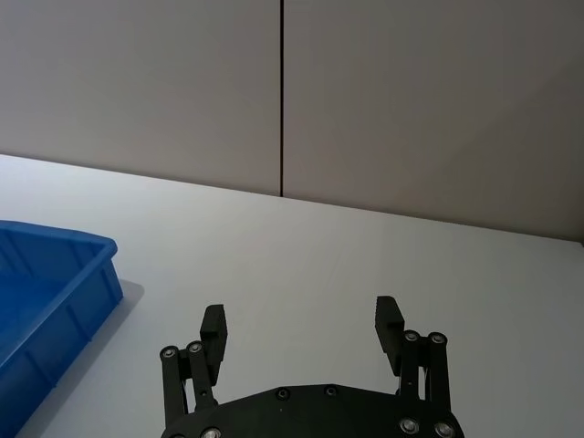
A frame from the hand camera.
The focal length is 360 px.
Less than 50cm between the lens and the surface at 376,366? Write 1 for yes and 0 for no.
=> 1
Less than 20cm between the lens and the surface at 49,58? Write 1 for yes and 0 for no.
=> 0
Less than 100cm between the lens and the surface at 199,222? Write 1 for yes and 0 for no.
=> 1
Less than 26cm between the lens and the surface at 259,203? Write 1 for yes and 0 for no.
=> 0
